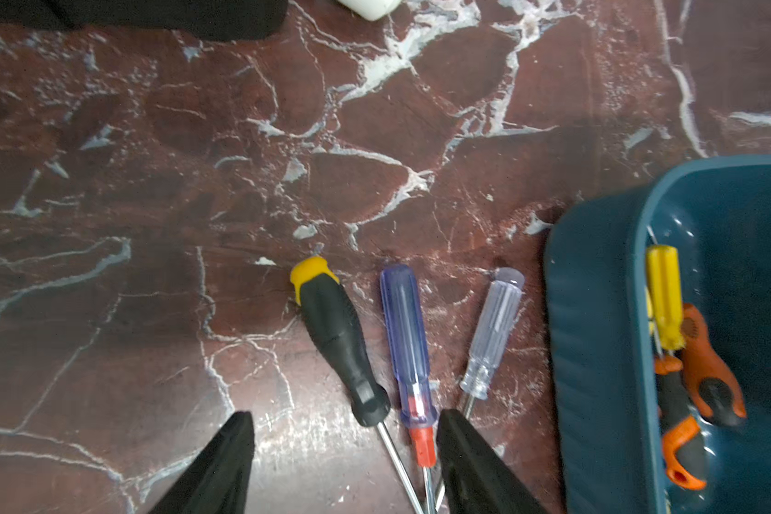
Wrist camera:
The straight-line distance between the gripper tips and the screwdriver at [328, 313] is 57 mm.
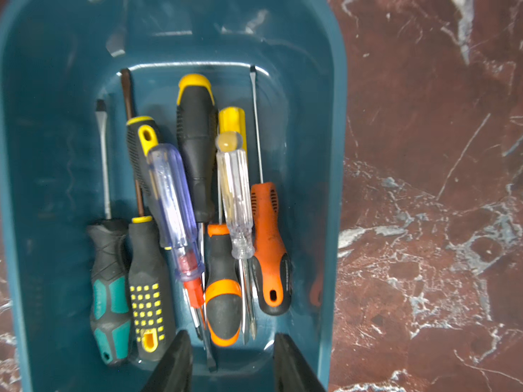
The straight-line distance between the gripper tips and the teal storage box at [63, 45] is 169 mm.
